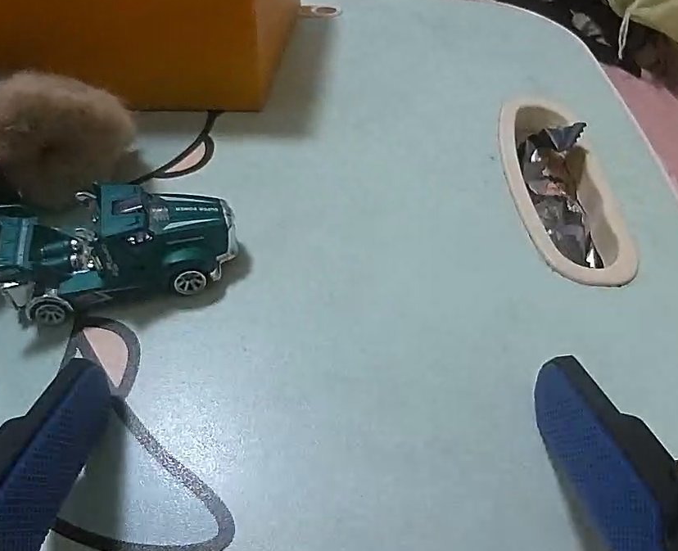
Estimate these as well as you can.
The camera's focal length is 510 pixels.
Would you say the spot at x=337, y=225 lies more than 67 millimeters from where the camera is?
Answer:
Yes
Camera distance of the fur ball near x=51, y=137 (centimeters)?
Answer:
Roughly 14.3 centimeters.
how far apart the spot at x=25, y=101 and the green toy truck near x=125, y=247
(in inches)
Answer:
~2.5 inches
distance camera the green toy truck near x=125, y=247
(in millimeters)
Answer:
Roughly 130 millimeters.
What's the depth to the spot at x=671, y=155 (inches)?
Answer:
The depth is 26.3 inches.
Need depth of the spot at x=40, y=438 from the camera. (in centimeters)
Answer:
I'd say 7.8 centimeters.
